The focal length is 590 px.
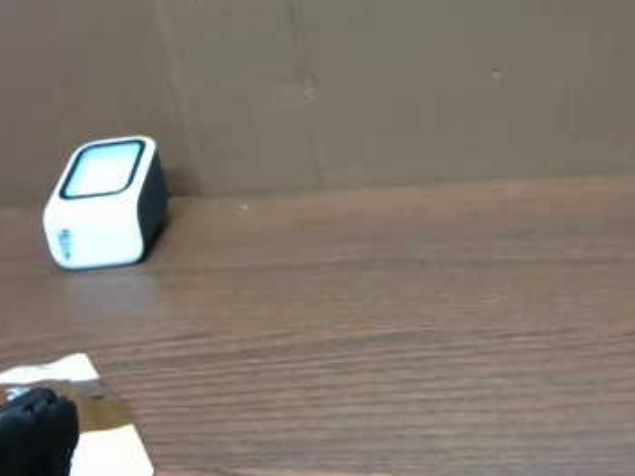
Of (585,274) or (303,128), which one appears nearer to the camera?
(585,274)

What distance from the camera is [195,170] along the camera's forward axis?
68.7cm

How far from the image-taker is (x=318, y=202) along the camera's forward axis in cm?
62.4

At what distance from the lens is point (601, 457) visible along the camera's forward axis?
0.953 feet

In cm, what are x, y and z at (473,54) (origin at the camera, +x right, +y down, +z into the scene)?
(15.2, -17.8, 55.0)

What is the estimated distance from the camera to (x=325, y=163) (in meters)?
0.643

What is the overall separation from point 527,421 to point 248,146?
438 millimetres

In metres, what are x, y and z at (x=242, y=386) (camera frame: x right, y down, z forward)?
(-0.047, 0.096, 0.389)

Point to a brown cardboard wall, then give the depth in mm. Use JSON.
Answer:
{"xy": [522, 31], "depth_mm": 529}

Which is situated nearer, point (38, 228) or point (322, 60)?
point (322, 60)

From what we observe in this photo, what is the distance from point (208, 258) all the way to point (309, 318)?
153 mm

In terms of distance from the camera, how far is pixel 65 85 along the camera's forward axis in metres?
0.674

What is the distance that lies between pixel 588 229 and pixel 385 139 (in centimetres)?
22.9

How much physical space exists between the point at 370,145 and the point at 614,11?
26.7 centimetres

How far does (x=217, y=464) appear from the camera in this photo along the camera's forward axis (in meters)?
0.337

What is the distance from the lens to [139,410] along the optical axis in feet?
1.273

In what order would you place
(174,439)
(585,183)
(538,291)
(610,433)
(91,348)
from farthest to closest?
(585,183), (91,348), (538,291), (174,439), (610,433)

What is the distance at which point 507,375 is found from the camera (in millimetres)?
352
